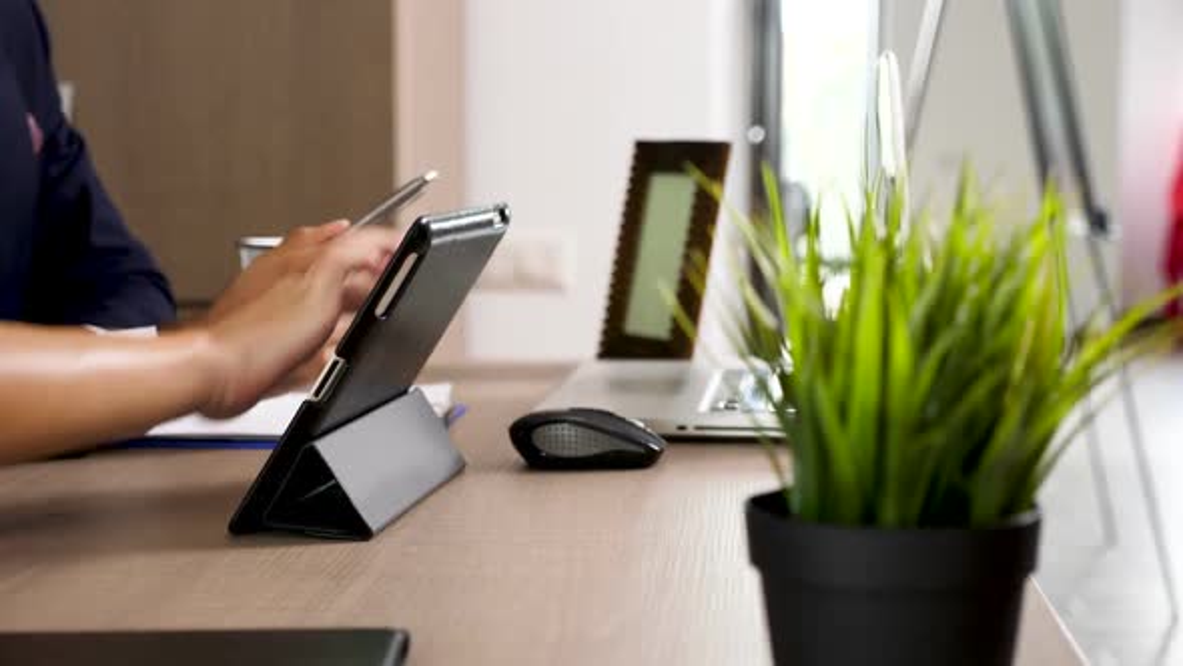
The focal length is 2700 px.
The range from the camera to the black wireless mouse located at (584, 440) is 160.1 cm.
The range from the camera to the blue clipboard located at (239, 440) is 171.5 cm.
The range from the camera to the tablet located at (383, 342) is 142.4 cm.
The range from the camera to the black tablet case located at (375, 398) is 149.0 cm.
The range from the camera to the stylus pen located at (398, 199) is 158.0 cm.
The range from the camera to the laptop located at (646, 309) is 223.7 cm.
